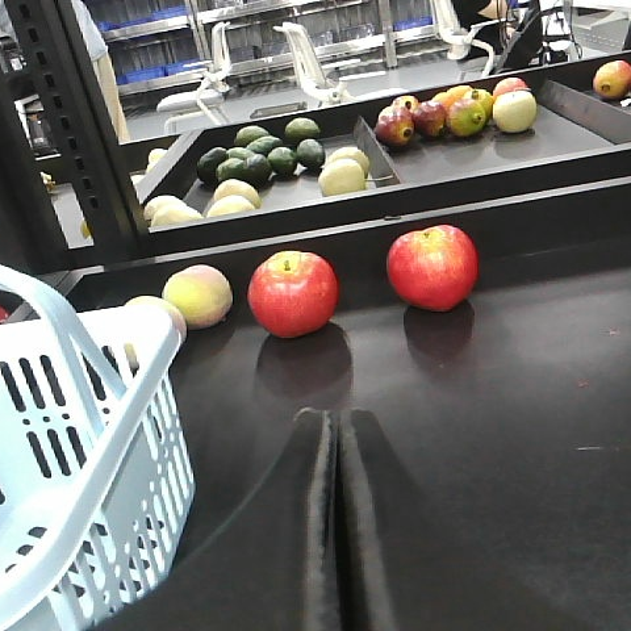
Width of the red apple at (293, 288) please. Somewhere near 0.096 metres.
